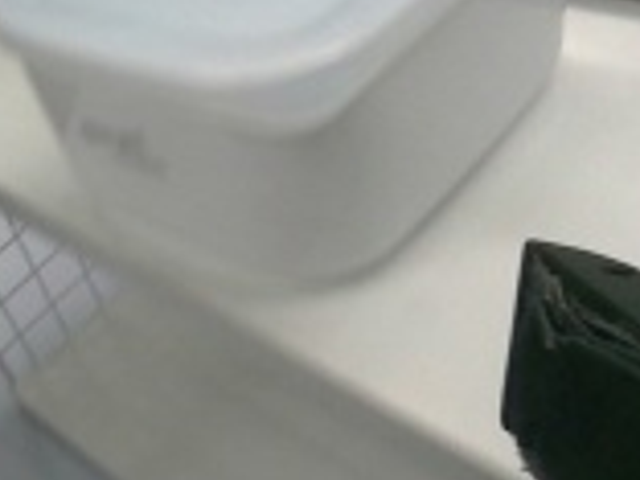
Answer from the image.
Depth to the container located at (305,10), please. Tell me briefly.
I'd estimate 18.9 cm.
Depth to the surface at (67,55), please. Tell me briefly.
I'd estimate 19.8 cm.
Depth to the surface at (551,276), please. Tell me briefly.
I'd estimate 9.6 cm.
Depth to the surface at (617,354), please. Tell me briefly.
I'd estimate 8.4 cm.
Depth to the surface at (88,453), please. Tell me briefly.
I'd estimate 41.8 cm.
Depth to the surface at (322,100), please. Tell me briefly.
I'd estimate 17.4 cm.
